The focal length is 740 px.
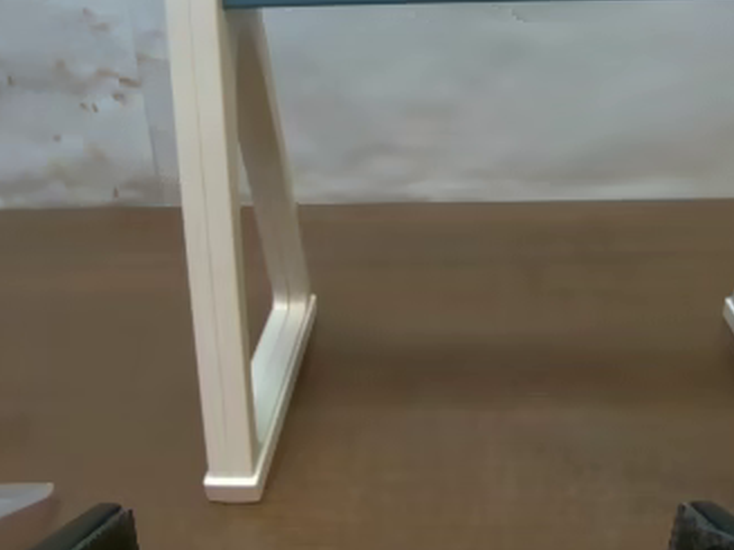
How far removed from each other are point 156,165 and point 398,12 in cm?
24.3

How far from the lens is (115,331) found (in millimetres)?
482

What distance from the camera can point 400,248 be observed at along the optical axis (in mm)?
564

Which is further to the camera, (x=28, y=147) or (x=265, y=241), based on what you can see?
(x=28, y=147)

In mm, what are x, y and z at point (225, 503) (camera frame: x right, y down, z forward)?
(-66, 107, 346)

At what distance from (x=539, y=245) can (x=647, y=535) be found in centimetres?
27.8

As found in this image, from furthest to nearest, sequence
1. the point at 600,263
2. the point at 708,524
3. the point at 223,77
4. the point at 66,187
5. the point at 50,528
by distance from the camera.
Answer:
the point at 66,187
the point at 600,263
the point at 50,528
the point at 223,77
the point at 708,524

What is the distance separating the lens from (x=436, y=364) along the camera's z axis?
16.97 inches

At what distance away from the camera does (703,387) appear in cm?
39.9

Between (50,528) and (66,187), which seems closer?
(50,528)

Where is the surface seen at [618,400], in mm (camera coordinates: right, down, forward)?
(137, 69, 394)

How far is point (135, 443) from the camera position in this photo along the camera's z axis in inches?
15.21

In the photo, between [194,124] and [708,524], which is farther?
[194,124]

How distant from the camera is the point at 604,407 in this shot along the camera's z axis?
0.389m

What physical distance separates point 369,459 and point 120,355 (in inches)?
7.22

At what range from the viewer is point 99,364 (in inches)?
17.72

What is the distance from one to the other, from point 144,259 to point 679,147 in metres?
0.441

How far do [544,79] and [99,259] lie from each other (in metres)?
0.377

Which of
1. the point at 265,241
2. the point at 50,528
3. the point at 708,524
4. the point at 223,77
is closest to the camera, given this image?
the point at 708,524

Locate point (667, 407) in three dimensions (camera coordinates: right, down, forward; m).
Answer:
(0.162, 0.071, 0.386)

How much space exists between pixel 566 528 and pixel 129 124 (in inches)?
19.18

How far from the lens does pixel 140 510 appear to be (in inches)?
13.58

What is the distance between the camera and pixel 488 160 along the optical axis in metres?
0.622
